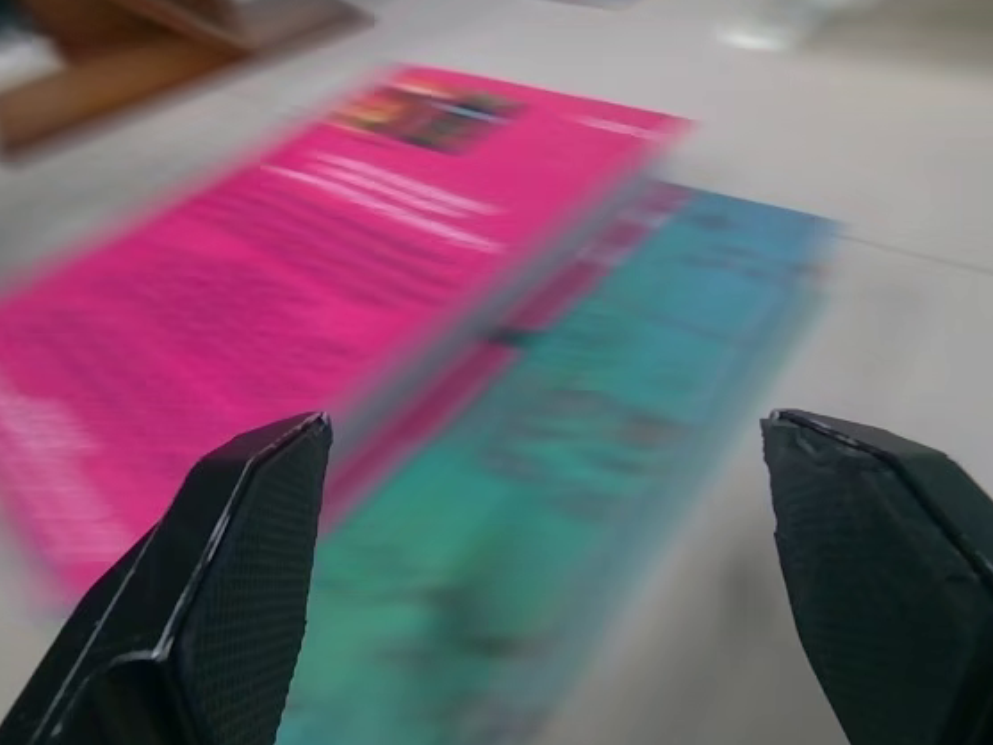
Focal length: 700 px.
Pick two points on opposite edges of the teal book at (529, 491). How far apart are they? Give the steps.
Actual size ≈ 6.6 cm
Edges: (440, 429), (642, 570)
Size in pixels = √((642 − 440)² + (570 − 429)²) = 246 px
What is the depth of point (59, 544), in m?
0.163
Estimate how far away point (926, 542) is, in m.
0.065
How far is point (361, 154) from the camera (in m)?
0.272
